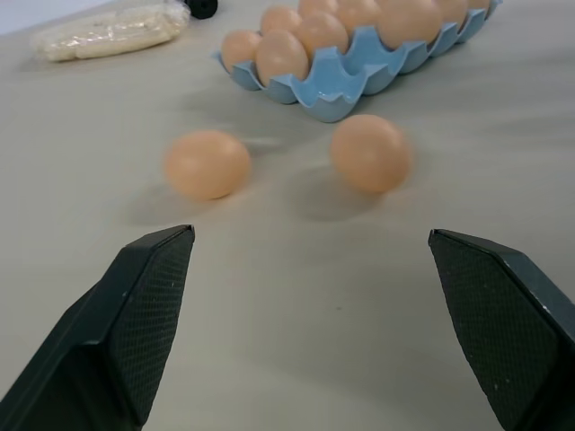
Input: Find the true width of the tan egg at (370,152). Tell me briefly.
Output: Close to 4.6 cm.
